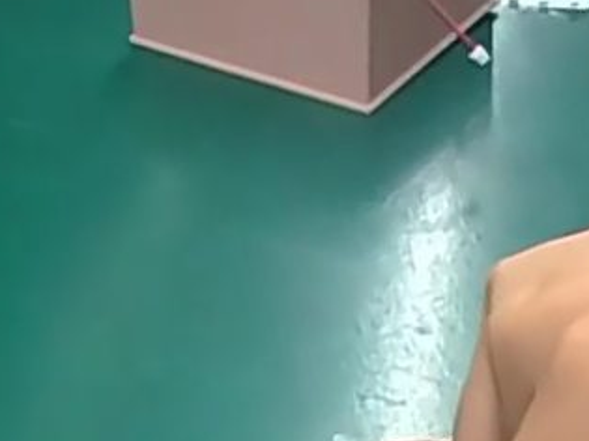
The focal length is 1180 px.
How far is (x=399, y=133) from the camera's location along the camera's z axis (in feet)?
1.327

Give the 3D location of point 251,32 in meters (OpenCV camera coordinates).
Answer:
(-0.014, -0.063, 0.400)

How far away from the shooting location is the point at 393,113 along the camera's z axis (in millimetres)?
400

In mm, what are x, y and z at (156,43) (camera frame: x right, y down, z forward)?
(-50, -64, 430)

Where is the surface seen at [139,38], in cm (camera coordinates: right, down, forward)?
(-5.6, -6.6, 43.3)

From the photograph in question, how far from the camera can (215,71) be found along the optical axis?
0.421 metres

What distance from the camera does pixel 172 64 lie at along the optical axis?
426 mm

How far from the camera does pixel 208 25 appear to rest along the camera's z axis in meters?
0.412

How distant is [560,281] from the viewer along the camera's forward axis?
16.8 cm

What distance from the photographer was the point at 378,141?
403 mm

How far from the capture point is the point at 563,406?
0.145 meters

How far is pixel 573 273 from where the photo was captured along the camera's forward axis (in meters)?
0.169
